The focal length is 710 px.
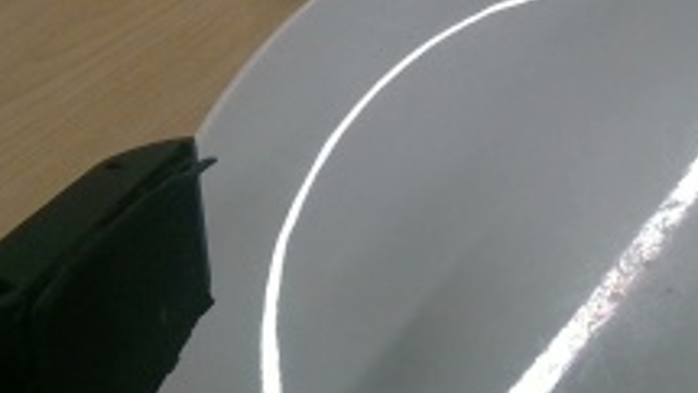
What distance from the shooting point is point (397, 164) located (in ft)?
0.534

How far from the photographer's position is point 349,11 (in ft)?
0.564

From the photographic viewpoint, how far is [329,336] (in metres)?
0.148

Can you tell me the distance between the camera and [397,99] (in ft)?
0.557

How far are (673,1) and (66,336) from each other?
0.150 meters

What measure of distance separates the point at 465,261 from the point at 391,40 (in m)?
0.060

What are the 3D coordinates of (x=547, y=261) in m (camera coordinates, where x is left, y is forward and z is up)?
(-0.041, 0.143, -0.013)

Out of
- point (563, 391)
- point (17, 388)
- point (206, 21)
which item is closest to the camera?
point (17, 388)

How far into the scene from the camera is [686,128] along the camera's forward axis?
0.478 feet

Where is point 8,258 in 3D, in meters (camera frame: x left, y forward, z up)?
(0.031, 0.070, -0.005)

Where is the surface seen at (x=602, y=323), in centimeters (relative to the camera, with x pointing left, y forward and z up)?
(-4.9, 13.4, -2.4)

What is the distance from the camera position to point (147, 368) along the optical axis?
0.276 ft

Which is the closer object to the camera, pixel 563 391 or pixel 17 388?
pixel 17 388

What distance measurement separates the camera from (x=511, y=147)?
0.515 ft

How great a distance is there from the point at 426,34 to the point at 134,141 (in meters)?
0.086

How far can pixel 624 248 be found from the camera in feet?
0.456

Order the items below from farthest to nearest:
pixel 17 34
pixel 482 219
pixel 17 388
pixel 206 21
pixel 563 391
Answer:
pixel 17 34 > pixel 206 21 > pixel 482 219 > pixel 563 391 > pixel 17 388

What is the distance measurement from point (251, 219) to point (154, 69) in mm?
82

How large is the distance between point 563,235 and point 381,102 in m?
0.054

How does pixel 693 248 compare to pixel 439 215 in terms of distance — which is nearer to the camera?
pixel 693 248

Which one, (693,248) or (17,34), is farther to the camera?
(17,34)

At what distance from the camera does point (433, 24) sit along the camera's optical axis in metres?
0.173

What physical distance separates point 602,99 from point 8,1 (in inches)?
8.18
